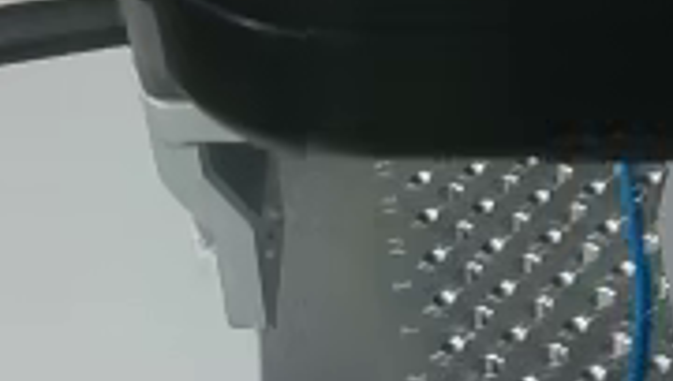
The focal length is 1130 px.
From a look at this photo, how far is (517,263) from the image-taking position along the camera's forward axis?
38.1cm

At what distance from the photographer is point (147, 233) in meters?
0.438

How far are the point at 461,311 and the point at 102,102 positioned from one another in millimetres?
225

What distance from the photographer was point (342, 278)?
388 mm

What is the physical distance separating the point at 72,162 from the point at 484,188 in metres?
0.182

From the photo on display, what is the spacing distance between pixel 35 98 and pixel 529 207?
25.0cm

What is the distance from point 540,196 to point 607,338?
69 mm

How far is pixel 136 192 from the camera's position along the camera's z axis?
1.508 feet

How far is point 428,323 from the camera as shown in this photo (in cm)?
36.7

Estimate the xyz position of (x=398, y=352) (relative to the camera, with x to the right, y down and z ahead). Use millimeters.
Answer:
(20, 52, 360)

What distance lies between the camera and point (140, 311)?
0.407m

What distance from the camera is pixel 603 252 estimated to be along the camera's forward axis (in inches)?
14.82

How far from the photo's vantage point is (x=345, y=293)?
0.382 metres

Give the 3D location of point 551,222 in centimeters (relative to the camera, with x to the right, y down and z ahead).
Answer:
(7.5, 1.1, 39.0)

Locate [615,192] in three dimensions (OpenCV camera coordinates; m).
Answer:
(0.098, 0.001, 0.395)

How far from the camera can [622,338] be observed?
35.0 cm
